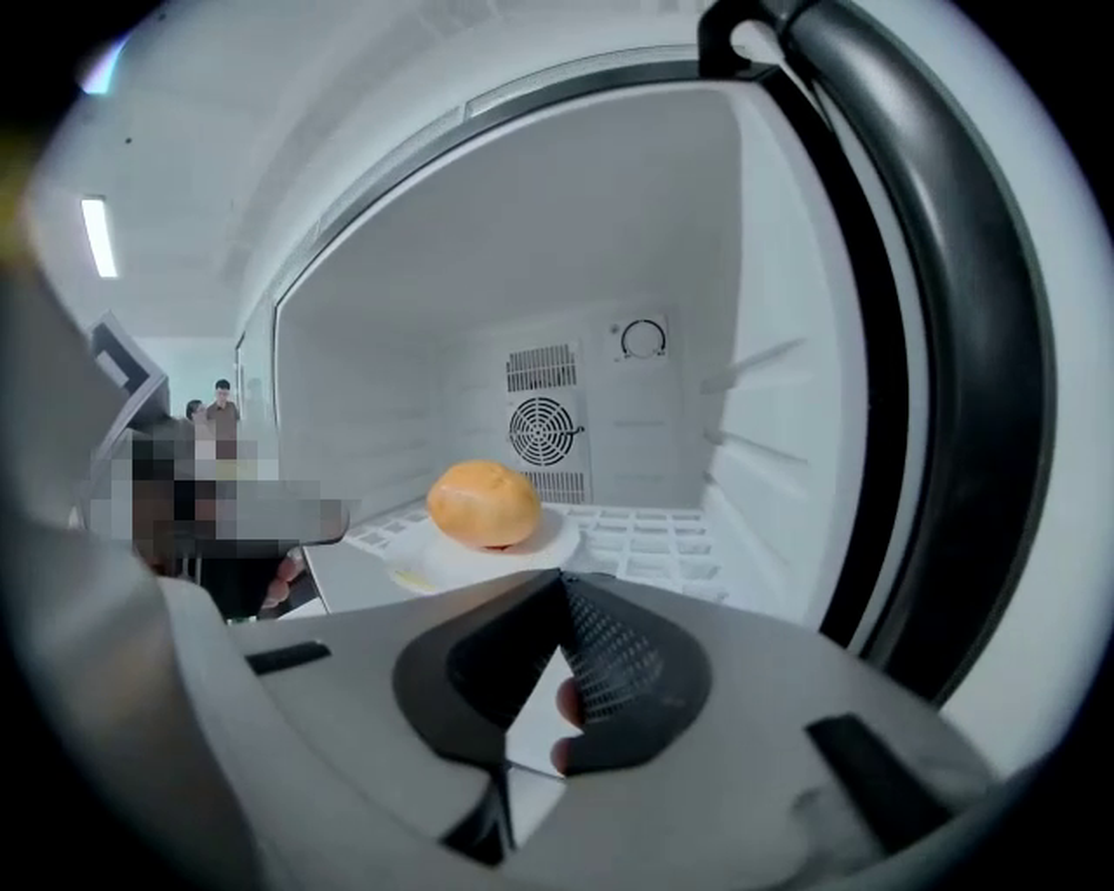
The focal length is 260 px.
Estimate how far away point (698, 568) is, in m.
0.15
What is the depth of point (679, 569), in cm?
15.4
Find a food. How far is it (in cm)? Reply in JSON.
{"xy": [484, 505], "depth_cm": 16.9}
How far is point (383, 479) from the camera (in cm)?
28.2
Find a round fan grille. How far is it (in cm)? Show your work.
Position in the image: (543, 432)
Endpoints: (516, 407), (564, 455)
Size in pixels = √((564 − 516)² + (455 − 407)²) = 68 px
Real size ≈ 8.0 cm
Depth = focal length × real size / size in pixels = 260 × 8.0 / 68 = 30.6 cm
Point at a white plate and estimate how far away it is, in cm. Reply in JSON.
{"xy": [423, 557], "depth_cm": 18.3}
